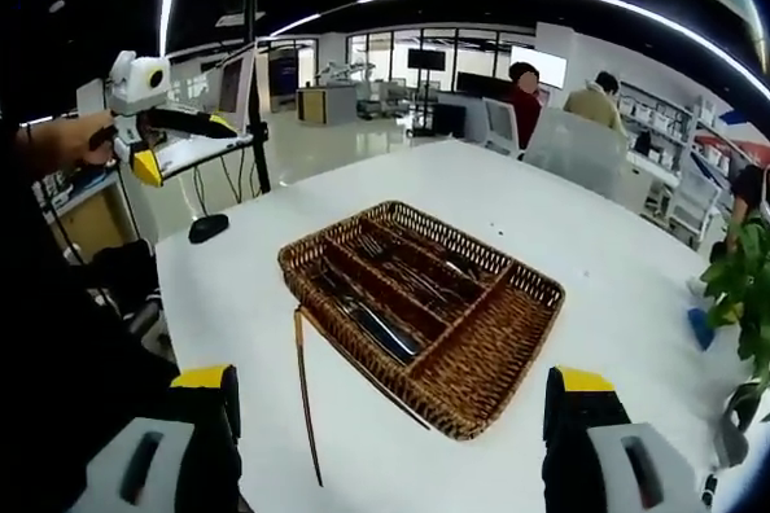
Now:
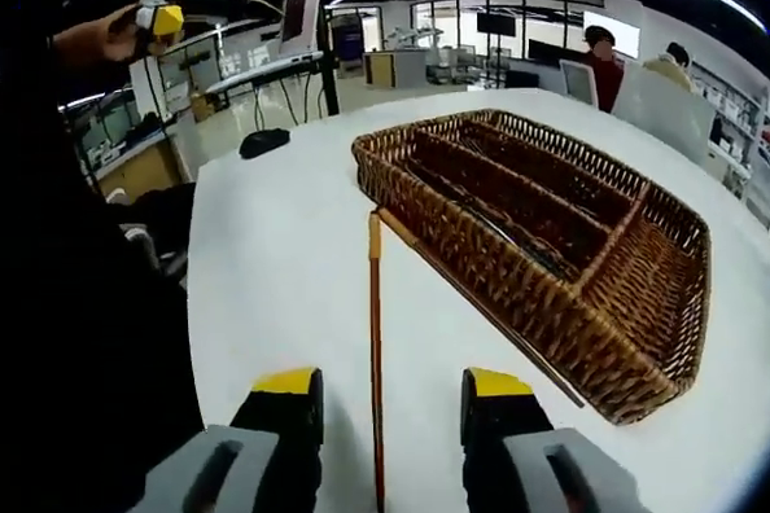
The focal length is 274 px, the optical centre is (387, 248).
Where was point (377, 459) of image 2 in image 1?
[315, 460]
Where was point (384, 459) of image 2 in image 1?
[316, 457]
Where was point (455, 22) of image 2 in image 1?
[388, 55]
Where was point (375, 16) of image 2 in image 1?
[311, 48]
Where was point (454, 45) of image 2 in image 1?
[385, 79]
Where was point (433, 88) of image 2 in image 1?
[363, 124]
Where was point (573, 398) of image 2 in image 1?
[421, 425]
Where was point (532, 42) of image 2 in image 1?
[461, 74]
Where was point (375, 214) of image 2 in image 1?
[297, 312]
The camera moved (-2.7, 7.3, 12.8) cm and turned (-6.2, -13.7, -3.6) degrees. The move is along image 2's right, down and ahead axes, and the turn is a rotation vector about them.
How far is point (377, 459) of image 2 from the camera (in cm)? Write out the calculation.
Same point in image 1: (315, 460)
Lens distortion: too large to triangulate
Depth by eye ~ 10.7 cm
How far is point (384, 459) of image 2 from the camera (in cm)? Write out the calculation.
Same point in image 1: (316, 457)
Lens distortion: too large to triangulate
Depth by eye ~ 10.7 cm
